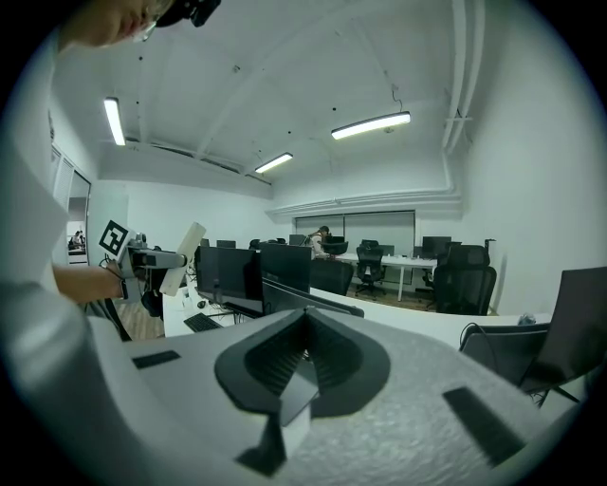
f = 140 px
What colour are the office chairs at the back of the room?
The office chairs are black.
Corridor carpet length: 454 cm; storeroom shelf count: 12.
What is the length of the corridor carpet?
454 cm
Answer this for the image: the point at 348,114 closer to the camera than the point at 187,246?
no
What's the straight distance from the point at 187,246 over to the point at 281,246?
74 cm
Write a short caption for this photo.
A fisheye view from a gripper in an office with desks, monitors and chairs.
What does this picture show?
It shows a white-walled office seen through a wide-angle lens, with dark gripper fingers in front, a person close by at the left holding a device with a square marker on it, and another person near the desks at the back.
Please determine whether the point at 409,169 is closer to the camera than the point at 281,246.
no
